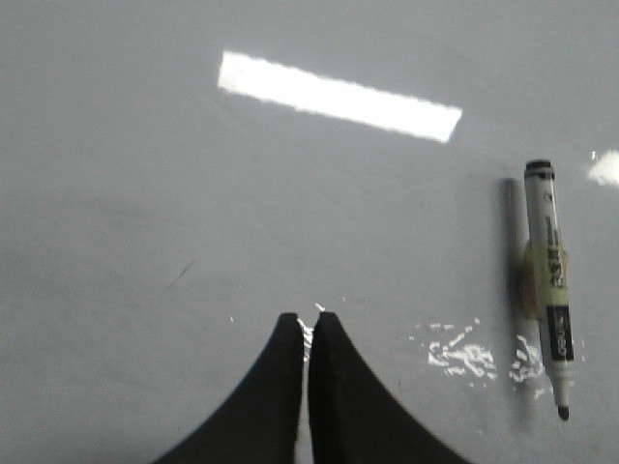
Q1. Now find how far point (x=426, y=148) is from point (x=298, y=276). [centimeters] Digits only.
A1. 10.4

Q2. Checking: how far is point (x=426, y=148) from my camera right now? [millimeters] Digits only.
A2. 268

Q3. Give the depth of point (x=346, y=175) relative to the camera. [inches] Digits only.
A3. 9.9

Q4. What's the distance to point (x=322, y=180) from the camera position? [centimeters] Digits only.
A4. 24.6

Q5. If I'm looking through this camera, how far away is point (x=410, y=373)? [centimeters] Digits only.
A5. 24.8

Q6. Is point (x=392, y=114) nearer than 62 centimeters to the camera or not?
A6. Yep.

